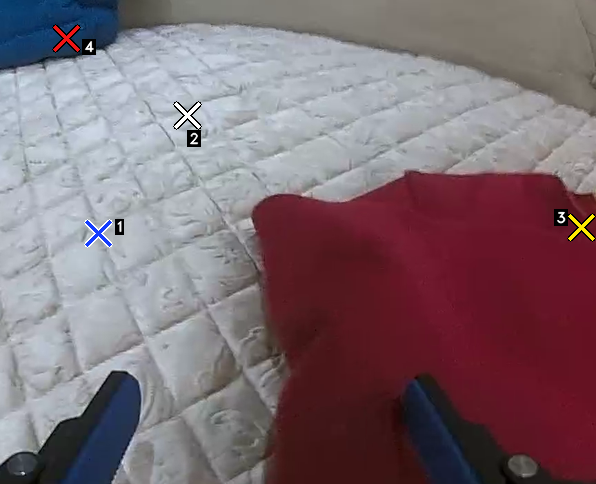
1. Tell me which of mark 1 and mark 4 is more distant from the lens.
Mark 4.
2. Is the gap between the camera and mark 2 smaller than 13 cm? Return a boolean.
False
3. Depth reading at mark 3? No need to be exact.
21 cm.
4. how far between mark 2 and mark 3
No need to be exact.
26 cm.
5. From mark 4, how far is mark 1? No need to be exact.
24 cm.
